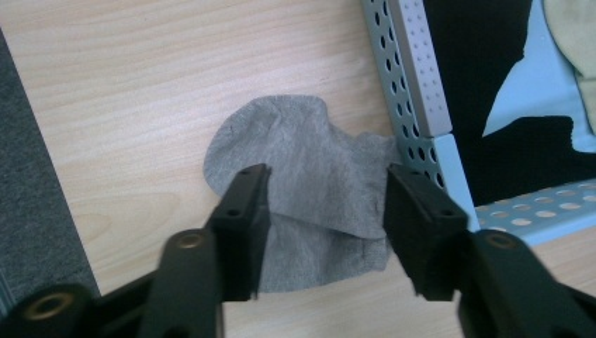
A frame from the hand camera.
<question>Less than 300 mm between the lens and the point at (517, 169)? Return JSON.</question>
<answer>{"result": true}</answer>
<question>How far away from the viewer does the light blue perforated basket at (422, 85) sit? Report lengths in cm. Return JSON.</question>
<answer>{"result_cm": 14.0}</answer>
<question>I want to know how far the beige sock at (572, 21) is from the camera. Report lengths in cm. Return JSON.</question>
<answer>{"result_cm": 22.6}</answer>
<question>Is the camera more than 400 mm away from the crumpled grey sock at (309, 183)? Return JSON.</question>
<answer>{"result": false}</answer>
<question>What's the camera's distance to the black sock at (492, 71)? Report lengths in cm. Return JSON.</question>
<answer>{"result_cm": 22.1}</answer>
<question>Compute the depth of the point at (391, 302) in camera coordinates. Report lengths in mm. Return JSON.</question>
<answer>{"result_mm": 235}</answer>
